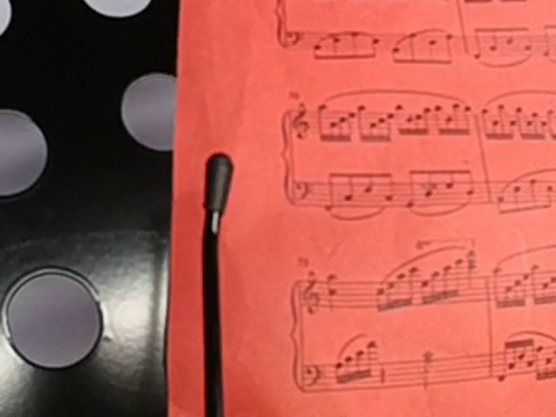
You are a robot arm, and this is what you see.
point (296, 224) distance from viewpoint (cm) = 14.1
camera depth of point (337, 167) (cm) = 14.4
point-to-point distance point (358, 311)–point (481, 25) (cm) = 8.6
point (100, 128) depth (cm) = 14.1
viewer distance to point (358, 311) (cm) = 13.7
